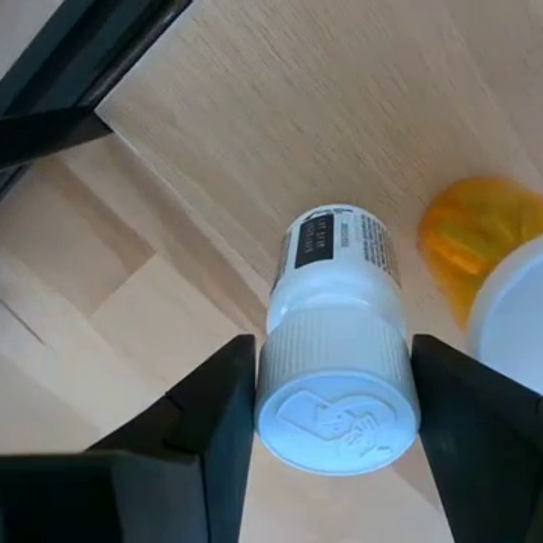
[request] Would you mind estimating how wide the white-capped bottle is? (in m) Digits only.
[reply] 0.031
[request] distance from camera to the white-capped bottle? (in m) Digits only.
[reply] 0.092
